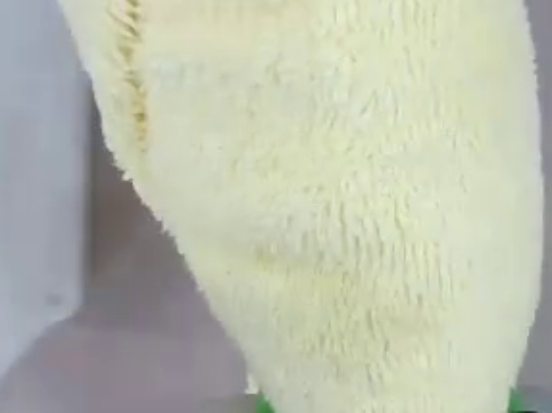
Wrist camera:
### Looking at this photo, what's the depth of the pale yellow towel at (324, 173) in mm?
90 millimeters

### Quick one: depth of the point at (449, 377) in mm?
100 millimeters

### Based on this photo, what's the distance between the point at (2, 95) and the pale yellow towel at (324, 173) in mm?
195 millimeters

